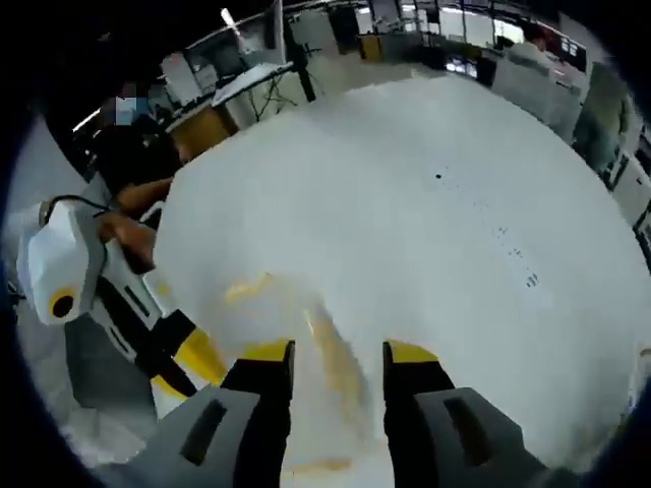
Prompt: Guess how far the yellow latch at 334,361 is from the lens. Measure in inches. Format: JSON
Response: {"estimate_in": 8.0}

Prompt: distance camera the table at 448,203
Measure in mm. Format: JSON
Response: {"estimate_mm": 274}

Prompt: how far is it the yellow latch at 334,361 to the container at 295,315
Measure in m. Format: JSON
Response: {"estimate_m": 0.069}

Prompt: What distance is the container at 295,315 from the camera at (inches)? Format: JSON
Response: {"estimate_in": 9.4}

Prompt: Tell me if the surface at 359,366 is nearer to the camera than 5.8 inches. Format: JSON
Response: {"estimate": false}

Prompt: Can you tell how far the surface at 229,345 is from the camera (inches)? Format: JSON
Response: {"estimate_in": 9.1}

